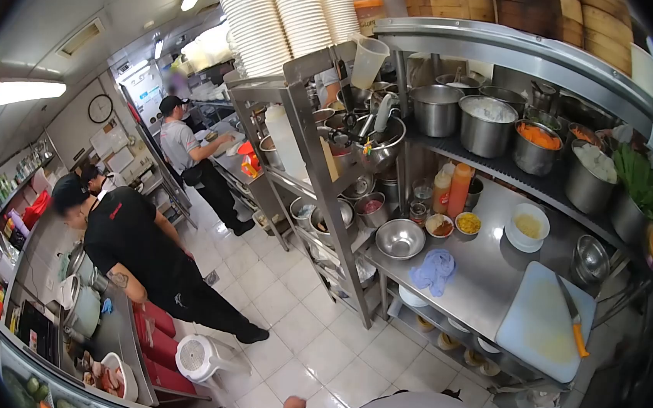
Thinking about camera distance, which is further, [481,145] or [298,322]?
[298,322]

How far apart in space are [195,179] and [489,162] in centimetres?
193.4

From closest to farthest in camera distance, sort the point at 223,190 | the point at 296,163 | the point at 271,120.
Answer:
the point at 271,120 < the point at 296,163 < the point at 223,190

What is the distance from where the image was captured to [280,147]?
672mm

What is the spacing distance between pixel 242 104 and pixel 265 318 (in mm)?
1525

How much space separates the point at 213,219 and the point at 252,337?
167.0 centimetres

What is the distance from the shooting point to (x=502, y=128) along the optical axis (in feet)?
1.39

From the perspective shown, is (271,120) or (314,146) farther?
(271,120)

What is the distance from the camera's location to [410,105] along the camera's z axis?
24.24 inches

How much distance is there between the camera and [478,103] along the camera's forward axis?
50.1 centimetres

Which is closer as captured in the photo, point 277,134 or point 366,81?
point 366,81

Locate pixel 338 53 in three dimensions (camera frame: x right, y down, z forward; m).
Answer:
(0.026, -0.331, 0.451)

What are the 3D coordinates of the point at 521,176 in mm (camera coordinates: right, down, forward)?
(448, -65, 411)

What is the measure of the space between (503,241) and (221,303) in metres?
1.59

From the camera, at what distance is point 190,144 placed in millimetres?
1562

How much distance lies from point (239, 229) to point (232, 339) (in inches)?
45.44

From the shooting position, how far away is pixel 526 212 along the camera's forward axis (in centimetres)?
74.8

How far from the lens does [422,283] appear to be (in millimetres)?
729

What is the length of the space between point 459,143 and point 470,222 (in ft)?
1.38

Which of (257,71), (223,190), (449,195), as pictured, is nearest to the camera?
(257,71)

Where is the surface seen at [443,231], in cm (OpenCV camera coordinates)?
(44.2, 10.2, 82.0)

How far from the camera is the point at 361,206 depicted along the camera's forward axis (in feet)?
3.04

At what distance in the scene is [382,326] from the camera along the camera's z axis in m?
1.40
